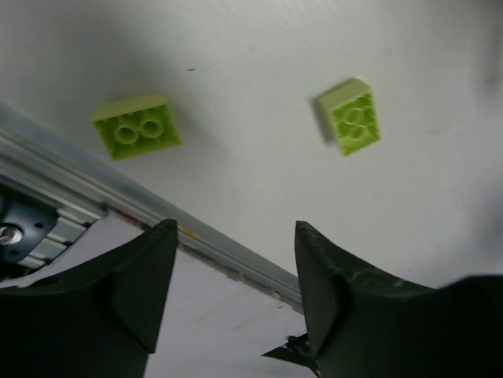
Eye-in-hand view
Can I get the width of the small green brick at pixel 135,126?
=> 4.6 centimetres.
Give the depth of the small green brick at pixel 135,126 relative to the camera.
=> 19.2 centimetres.
